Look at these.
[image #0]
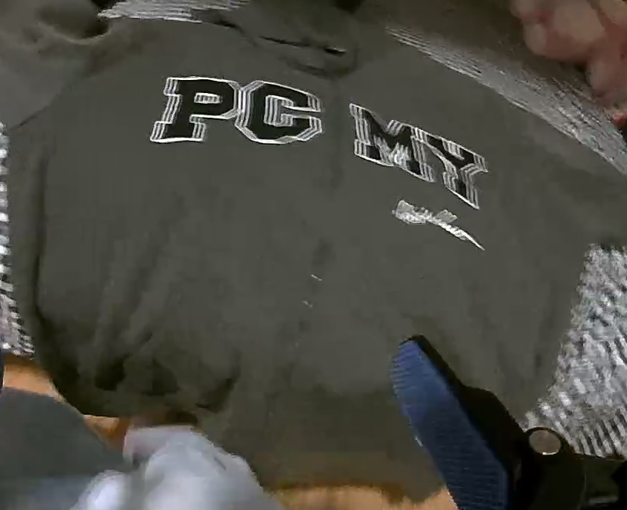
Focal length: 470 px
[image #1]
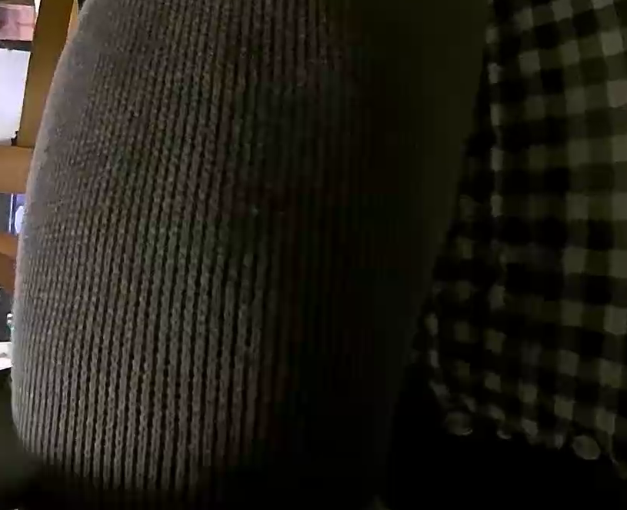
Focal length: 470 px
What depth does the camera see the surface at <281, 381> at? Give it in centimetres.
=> 8.1
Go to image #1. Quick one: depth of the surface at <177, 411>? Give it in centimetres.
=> 7.7
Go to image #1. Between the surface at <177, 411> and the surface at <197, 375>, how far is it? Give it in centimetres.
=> 0.8
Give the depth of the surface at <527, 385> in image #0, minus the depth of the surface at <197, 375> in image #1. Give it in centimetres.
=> 36.0
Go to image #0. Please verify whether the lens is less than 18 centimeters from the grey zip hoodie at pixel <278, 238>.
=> No
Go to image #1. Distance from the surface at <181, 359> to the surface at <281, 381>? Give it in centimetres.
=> 1.8
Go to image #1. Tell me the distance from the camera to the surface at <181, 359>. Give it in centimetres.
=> 7.8
